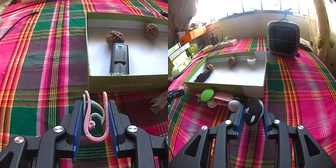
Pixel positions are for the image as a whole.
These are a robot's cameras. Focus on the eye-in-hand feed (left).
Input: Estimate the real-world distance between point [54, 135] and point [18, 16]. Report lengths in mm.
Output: 333mm
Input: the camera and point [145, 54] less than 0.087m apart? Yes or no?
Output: No
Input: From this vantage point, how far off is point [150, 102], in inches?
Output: 5.9in
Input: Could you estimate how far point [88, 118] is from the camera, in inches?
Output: 4.2in
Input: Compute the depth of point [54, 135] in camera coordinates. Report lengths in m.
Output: 0.076m
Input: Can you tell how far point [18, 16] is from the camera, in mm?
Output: 283mm
